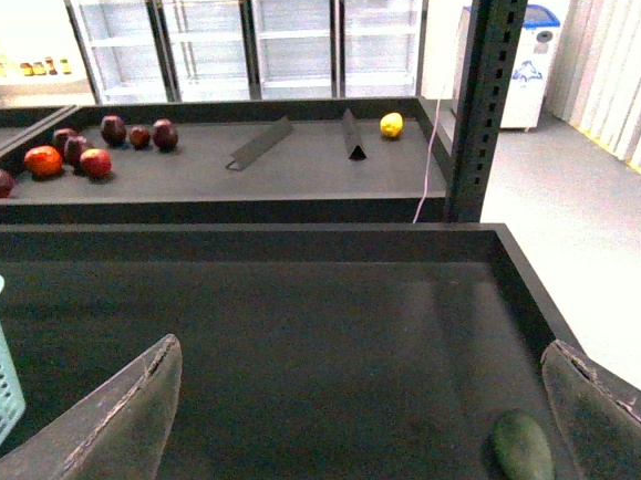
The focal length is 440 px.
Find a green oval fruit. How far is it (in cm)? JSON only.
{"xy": [524, 455], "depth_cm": 44.1}
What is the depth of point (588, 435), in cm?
8.5
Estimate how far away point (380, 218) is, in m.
0.875
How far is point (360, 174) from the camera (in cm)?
110.6
